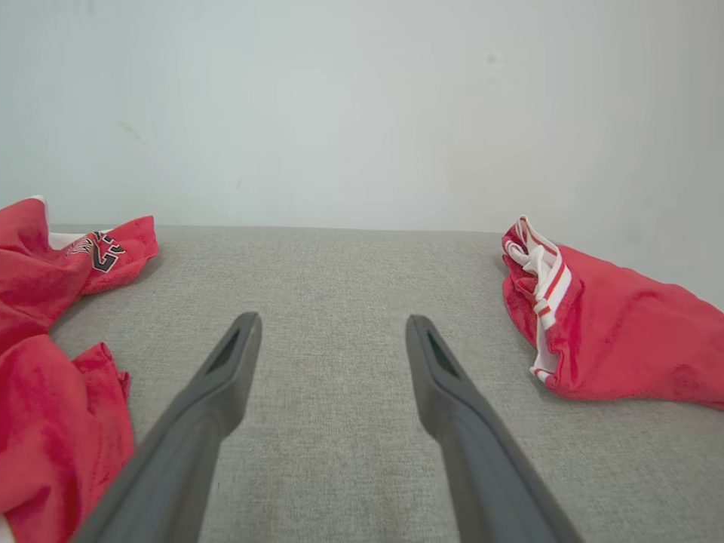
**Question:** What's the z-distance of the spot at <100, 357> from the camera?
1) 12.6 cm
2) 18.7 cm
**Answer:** 2

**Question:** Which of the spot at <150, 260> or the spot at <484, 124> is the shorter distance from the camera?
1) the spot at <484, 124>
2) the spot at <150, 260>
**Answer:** 2

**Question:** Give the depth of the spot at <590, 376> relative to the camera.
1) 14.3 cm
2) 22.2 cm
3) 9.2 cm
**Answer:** 2

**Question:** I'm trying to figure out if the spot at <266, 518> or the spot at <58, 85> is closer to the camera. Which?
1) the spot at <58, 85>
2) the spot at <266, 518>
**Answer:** 2

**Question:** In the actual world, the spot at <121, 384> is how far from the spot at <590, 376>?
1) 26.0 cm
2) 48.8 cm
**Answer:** 1

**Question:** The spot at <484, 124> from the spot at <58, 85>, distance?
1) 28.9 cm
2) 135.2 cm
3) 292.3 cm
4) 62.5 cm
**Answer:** 4

